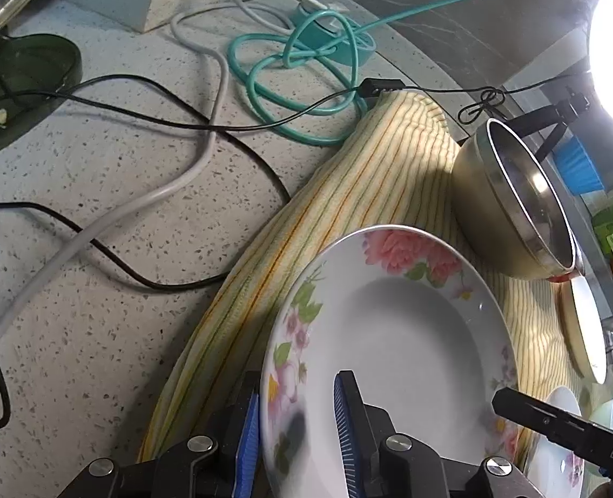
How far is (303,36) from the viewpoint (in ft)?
1.104

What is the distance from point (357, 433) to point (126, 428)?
0.368ft

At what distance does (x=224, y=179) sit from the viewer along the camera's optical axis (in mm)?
208

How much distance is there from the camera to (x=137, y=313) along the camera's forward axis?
14.9 cm

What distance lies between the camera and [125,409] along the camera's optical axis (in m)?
0.126

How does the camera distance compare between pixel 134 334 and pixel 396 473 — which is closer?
pixel 396 473

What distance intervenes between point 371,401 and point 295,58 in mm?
325

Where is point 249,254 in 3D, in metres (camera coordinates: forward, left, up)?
(0.175, 0.030, -0.003)

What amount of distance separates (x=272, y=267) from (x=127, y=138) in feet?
0.431

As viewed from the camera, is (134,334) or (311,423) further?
(134,334)

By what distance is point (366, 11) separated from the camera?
0.407 m

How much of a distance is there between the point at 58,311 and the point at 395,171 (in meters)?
0.237

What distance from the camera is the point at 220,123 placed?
0.744 feet

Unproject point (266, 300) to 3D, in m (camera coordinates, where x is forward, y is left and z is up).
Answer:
(0.153, 0.019, -0.024)

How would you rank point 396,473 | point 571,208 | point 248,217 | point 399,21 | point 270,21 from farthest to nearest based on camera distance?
point 571,208 → point 399,21 → point 270,21 → point 248,217 → point 396,473

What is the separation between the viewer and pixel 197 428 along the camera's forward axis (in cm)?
11.3

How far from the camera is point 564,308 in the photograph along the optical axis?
12.88 inches

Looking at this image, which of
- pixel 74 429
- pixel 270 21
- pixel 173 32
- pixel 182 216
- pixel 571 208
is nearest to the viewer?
pixel 74 429

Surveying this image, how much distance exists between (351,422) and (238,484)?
3.7cm

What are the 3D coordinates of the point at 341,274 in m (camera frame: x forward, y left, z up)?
(0.146, -0.015, -0.011)

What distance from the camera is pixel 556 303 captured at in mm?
341

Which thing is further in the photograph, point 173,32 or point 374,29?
point 374,29

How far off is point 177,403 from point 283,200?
0.148 meters
